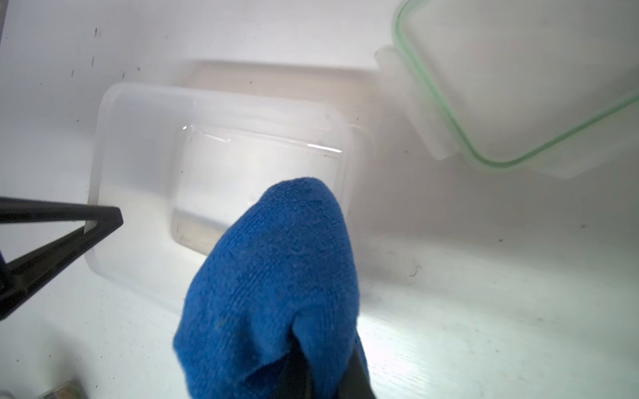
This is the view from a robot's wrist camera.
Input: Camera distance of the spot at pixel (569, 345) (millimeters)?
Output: 142 mm
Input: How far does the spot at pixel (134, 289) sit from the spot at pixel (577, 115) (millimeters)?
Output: 419 mm
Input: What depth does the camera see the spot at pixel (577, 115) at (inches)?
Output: 5.8 in
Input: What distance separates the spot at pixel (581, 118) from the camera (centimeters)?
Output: 14.7 cm
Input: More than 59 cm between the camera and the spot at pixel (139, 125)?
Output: no
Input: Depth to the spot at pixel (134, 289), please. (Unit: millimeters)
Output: 251 mm
